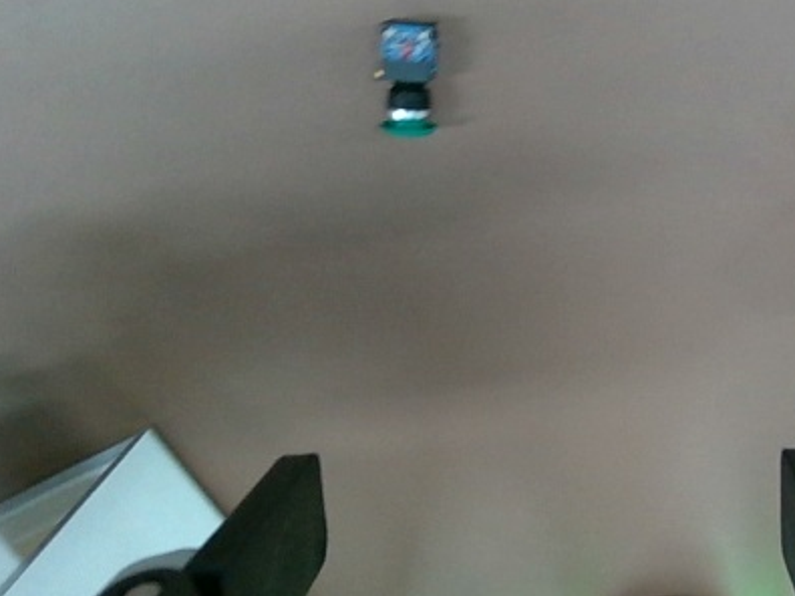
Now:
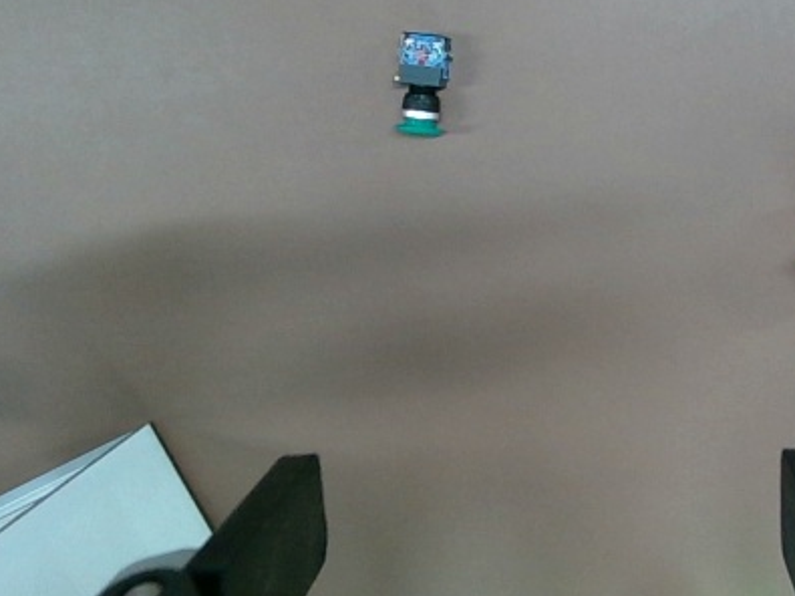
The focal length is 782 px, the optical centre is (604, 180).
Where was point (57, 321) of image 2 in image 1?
[35, 331]
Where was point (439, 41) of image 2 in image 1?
[424, 30]
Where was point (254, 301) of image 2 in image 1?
[244, 305]
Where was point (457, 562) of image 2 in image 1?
[477, 538]
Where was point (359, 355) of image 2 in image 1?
[361, 354]
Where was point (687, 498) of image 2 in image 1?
[704, 474]
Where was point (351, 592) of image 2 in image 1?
[373, 568]
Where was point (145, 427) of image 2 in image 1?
[148, 430]
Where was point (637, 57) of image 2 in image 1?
[648, 37]
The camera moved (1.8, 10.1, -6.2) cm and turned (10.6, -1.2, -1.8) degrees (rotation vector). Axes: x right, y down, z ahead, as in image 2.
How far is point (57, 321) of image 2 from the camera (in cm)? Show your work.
Same point in image 1: (35, 331)
Lens distortion: small
Corrected for the turn = (35, 331) rotated by (-10.6, 1.2, 1.8) degrees = (24, 466)
Disparity in y = 466 − 321 = 145 px
Pixels from centre = 466 − 180 = 286 px
Depth = (focal length × move down − pixels from centre × move ahead) ÷ disparity = (782 × 10.1 − 286 × (-6.2)) ÷ 145 = (7898.2 − (-1773.2)) ÷ 145 = 9671.4 ÷ 145 = 66.7 cm
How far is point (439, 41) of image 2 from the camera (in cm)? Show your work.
Same point in image 1: (424, 30)
Lens distortion: small
Corrected for the turn = (424, 30) rotated by (-10.6, 1.2, 1.8) degrees = (447, 172)
Disparity in y = 172 − 41 = 131 px
Pixels from centre = 172 − 180 = -8 px
Depth = (focal length × move down − pixels from centre × move ahead) ÷ disparity = (782 × 10.1 − (-8) × (-6.2)) ÷ 131 = (7898.2 − 49.6) ÷ 131 = 7848.6 ÷ 131 = 59.9 cm
